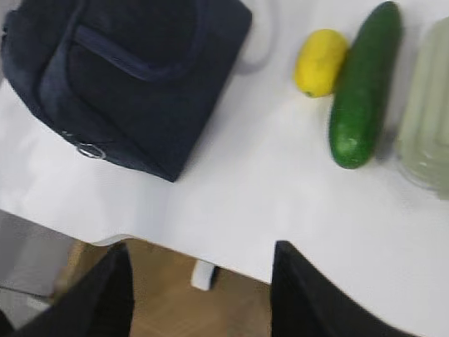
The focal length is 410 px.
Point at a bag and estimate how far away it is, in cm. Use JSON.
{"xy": [135, 75], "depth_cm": 37.1}
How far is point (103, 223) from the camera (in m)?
0.497
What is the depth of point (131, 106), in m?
0.381
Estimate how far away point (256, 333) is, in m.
1.175
